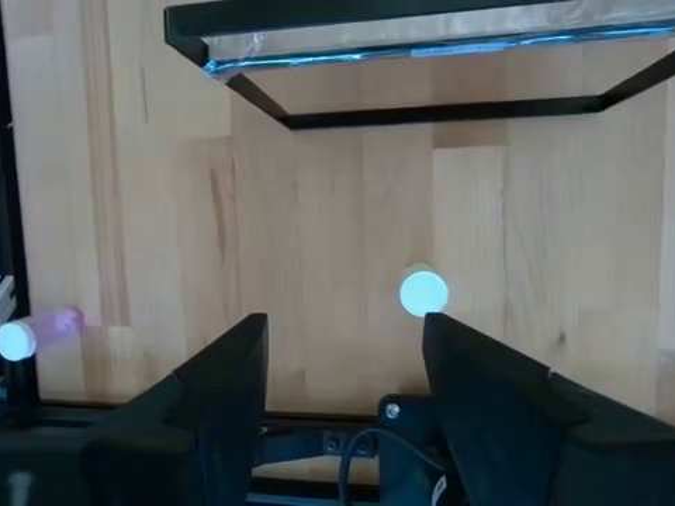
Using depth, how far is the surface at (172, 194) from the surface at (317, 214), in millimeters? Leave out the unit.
113
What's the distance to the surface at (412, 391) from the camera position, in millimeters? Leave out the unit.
332
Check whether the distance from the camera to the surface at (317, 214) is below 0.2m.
No.
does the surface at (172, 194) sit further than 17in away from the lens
No.
